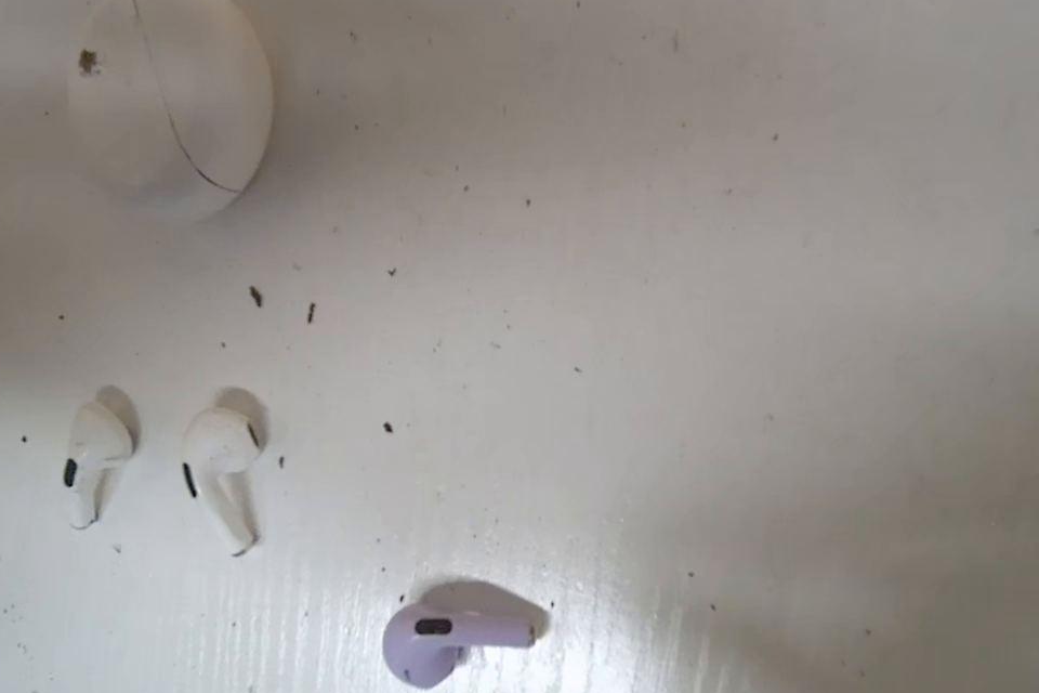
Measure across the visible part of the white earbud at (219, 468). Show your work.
True size ~ 2.6 cm
Edge pixels: (217, 527), (223, 408)
Size in the image = sqrt((223 - 217)**2 + (527 - 408)**2) = 119 px
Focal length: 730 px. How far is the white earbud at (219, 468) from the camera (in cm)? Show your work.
Distance from the camera = focal length * true size / size in the image = 730 * 2.6 / 119 = 15.9 cm
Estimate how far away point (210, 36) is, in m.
0.153
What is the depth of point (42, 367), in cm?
19.9
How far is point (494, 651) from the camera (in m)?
0.156
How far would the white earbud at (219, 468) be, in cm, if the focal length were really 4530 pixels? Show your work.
Distance from the camera = focal length * true size / size in the image = 4530 * 2.6 / 119 = 99.0 cm
